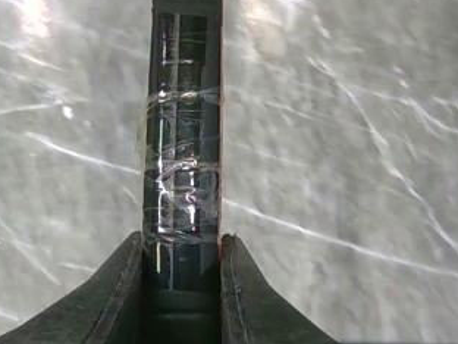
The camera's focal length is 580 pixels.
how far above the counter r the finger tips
The drop is 25.1 centimeters.
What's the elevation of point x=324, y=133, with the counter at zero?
Its height is 0.0 centimeters.
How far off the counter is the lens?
It's 39.8 centimeters up.
